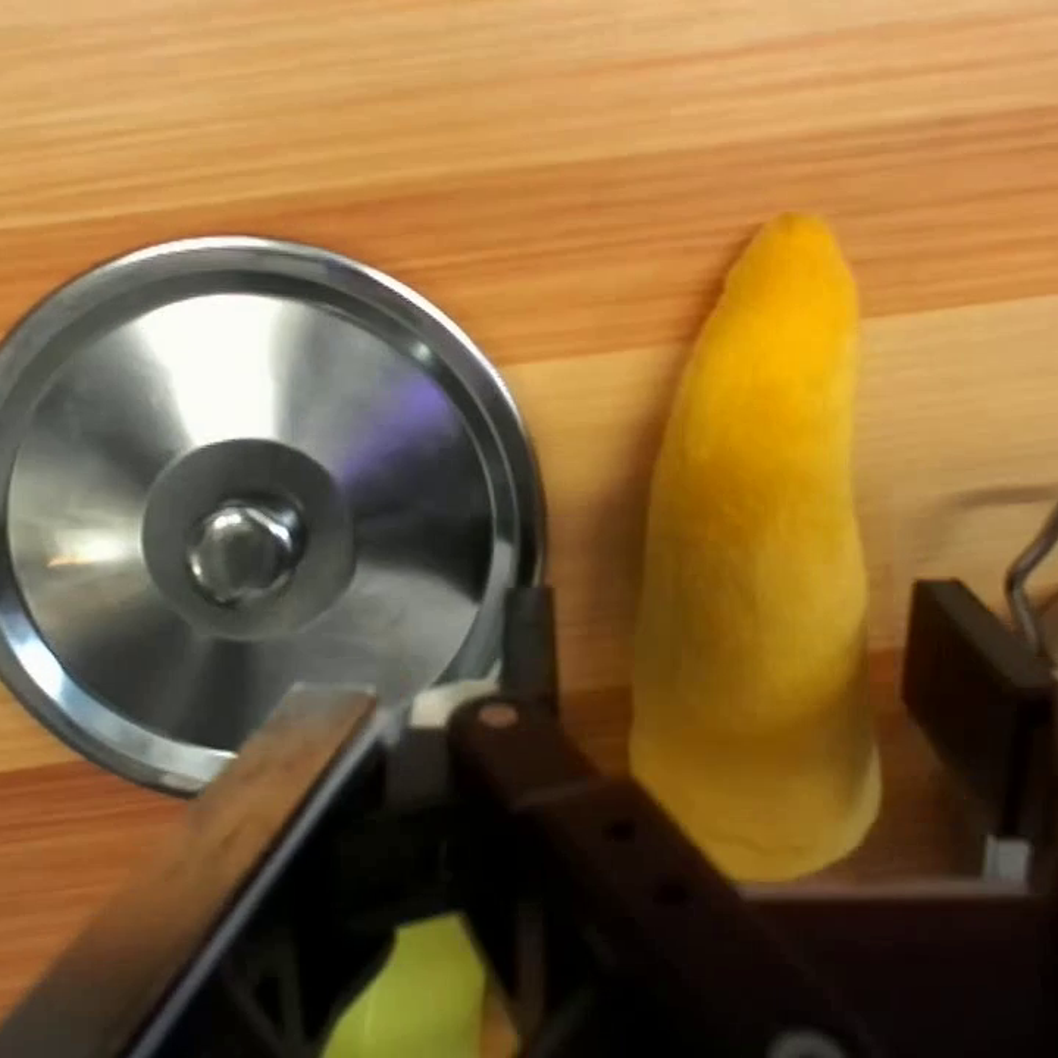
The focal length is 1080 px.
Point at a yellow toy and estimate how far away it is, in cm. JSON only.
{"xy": [764, 500], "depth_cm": 16.4}
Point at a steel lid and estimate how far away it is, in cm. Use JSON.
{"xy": [108, 443], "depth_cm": 18.2}
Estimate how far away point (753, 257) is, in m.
0.180
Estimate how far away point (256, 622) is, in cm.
19.1
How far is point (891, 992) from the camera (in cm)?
8.3
